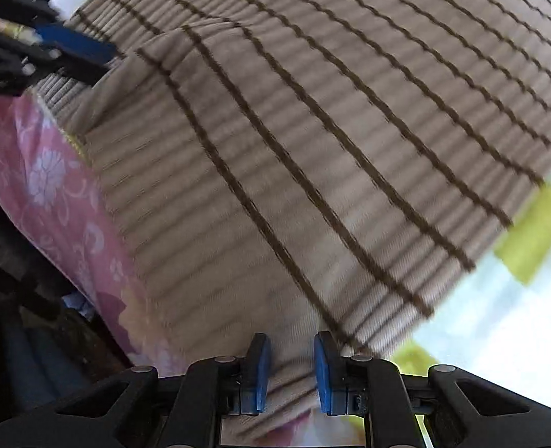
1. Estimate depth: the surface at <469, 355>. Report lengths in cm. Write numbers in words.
Fifteen centimetres.
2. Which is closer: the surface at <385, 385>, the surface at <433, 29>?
The surface at <385, 385>.
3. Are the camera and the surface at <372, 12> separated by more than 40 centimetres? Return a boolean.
False
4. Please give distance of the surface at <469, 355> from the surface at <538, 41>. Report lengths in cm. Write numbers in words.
Twenty-one centimetres.
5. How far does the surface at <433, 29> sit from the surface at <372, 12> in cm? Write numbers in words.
Four centimetres.
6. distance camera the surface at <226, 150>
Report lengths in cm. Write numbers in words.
Nineteen centimetres.
